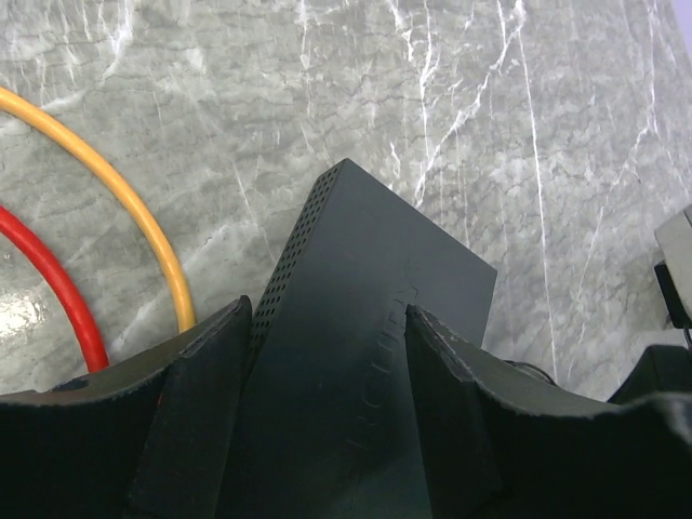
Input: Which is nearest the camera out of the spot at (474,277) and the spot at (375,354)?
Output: The spot at (375,354).
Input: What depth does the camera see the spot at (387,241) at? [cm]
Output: 16.8 centimetres.
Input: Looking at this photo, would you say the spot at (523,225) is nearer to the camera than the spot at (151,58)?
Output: No.
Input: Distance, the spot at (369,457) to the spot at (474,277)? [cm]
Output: 8.9 centimetres.
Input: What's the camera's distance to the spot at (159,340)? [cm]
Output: 14.8 centimetres.
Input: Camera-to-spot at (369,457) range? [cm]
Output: 14.6 centimetres.
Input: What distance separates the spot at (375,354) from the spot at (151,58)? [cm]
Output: 14.3 centimetres.
